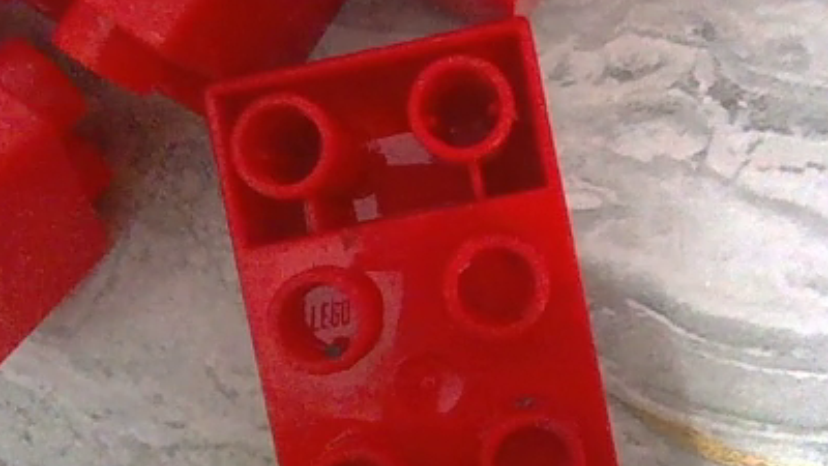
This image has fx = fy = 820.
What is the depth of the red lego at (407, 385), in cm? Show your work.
Real size ≈ 3.0 cm
Edge pixels: (267, 415), (592, 347)
Size in the image = √((592 - 267)² + (415 - 347)²) = 332 px
Distance = focal length · real size / size in the image = 820 · 3.0 / 332 = 7.4 cm
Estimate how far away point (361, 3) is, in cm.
9.4
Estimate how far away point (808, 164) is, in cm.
9.2
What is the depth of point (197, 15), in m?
0.065
